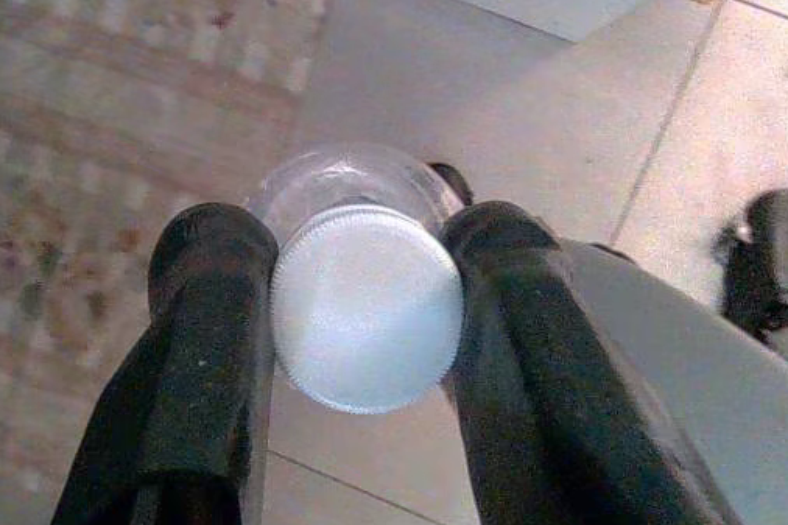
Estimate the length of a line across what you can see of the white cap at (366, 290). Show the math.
Actual span ≈ 2.9 cm
Edges: (366, 204), (366, 412)
Apparent span = 412 - 204 = 208 px
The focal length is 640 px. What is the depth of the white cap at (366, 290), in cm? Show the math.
Depth = focal length * actual span / apparent span = 640 * 2.9 / 208 = 8.9 cm
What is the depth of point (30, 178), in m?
0.671
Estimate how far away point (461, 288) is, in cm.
8.9
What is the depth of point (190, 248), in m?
0.086
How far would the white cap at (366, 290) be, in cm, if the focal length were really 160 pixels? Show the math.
Depth = focal length * actual span / apparent span = 160 * 2.9 / 208 = 2.2 cm
